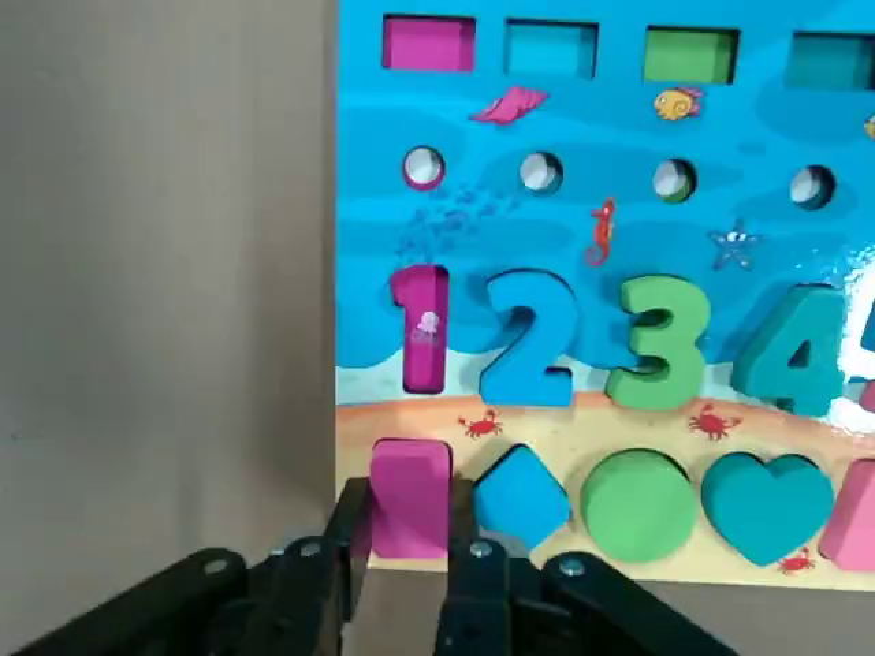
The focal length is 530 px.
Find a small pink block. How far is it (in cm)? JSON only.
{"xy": [849, 536], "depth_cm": 17.3}
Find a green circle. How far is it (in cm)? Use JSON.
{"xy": [636, 495], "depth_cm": 17.0}
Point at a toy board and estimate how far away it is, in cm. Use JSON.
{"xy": [606, 205], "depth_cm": 15.9}
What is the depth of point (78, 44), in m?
0.156
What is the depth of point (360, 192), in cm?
15.9
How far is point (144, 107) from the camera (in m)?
0.159
